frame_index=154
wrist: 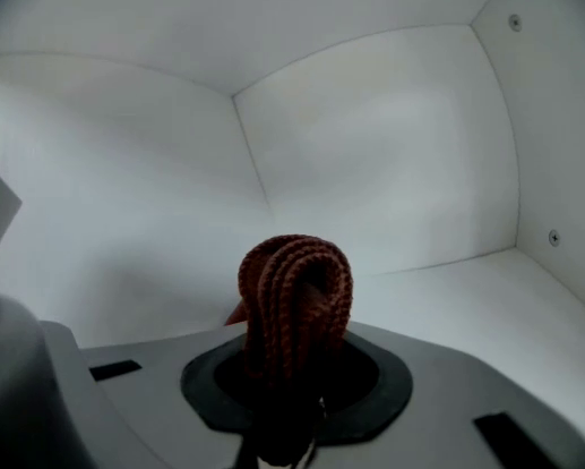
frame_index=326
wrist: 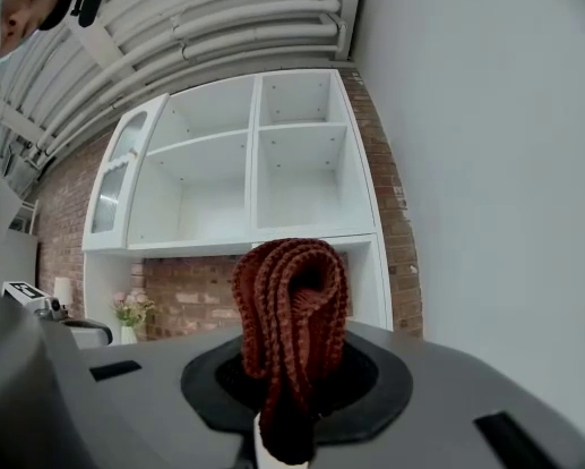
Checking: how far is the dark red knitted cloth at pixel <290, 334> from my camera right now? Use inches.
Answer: about 2.4 inches
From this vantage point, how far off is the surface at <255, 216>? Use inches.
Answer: about 15.4 inches
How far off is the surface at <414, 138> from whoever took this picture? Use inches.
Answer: about 22.4 inches
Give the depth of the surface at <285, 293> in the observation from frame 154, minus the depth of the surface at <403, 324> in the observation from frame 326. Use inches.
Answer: -20.7 inches
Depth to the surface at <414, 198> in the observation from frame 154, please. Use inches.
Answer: about 5.6 inches
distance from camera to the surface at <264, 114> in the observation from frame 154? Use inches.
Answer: about 6.7 inches
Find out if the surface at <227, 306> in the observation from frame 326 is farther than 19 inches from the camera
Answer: yes
